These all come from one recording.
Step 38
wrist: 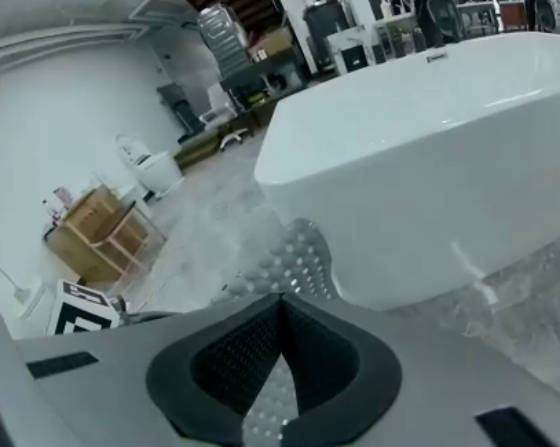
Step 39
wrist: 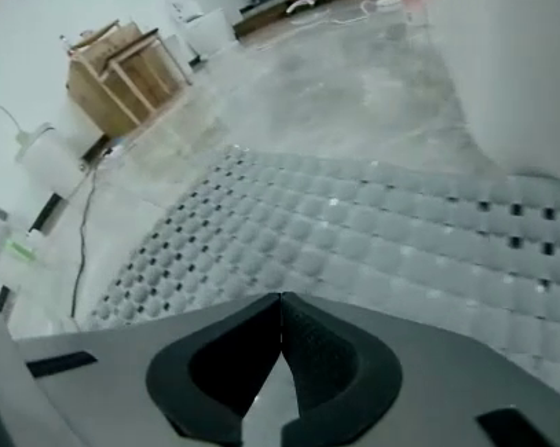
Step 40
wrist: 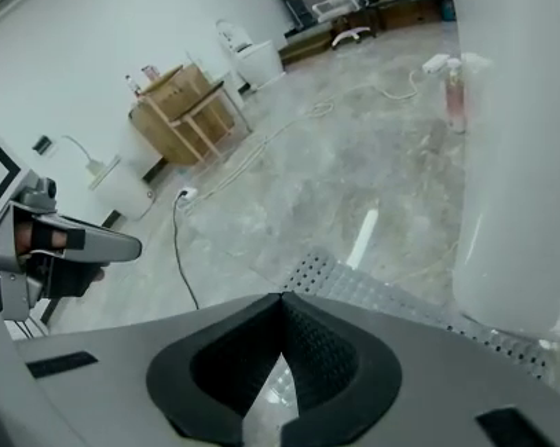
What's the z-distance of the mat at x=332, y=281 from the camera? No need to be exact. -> Roughly 0.6 metres from the viewpoint.
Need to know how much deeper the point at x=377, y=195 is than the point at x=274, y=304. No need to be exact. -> 0.5 metres farther.
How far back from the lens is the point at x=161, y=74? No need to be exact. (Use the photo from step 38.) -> Estimated at 3.2 metres.
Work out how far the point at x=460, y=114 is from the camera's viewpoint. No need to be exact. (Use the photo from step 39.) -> 0.2 metres from the camera.
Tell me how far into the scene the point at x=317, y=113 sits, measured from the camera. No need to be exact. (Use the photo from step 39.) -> About 0.3 metres from the camera.
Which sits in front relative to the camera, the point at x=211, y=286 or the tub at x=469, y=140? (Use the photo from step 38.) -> The tub at x=469, y=140 is nearer the lens.
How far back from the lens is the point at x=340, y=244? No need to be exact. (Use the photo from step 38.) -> Estimated at 0.4 metres.
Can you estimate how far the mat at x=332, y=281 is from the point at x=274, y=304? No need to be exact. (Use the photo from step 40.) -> Approximately 0.5 metres.
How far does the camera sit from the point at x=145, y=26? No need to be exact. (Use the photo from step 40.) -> About 1.4 metres.
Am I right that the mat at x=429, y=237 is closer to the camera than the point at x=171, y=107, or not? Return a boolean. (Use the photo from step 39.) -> True
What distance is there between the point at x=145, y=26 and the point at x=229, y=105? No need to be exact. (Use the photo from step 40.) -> About 1.5 metres apart.
